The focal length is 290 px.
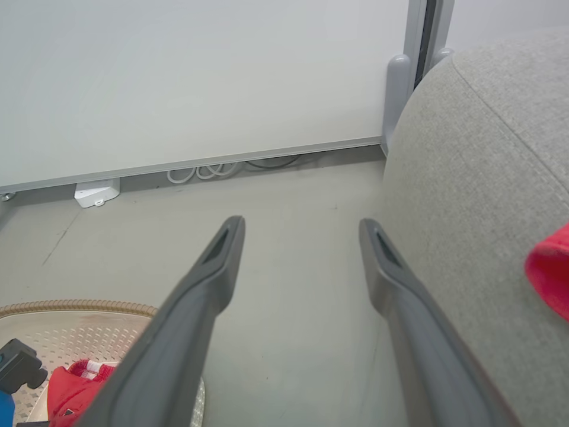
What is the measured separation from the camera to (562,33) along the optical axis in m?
0.203

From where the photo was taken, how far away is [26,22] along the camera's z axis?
0.445 meters

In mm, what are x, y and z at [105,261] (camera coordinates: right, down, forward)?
(-351, 94, 586)

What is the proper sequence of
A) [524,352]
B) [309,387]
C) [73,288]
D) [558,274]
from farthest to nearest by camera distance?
1. [73,288]
2. [309,387]
3. [524,352]
4. [558,274]

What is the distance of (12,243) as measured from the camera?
26.13 inches

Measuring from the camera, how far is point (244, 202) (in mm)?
645

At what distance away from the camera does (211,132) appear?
1.948 feet

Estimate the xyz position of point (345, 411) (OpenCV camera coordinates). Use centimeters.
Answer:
(7.6, 24.9, 35.5)

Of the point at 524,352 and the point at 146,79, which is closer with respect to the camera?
the point at 524,352

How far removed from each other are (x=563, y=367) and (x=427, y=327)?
0.296 ft

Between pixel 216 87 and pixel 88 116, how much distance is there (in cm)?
25.7

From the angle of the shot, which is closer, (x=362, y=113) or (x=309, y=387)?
(x=309, y=387)

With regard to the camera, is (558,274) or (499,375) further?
(499,375)

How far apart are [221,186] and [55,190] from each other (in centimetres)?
46.1

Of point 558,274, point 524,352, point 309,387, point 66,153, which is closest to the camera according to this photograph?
point 558,274

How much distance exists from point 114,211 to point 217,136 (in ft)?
1.019

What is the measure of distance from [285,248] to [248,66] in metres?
0.329

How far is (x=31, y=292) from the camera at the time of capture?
1.841 feet

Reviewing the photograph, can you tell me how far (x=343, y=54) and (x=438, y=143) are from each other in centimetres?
34.9

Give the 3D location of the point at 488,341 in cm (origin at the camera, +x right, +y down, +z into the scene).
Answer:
(10.6, 6.7, 14.2)

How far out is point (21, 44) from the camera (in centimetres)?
46.9

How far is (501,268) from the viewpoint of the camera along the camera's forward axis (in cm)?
13.8

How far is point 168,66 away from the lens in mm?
499
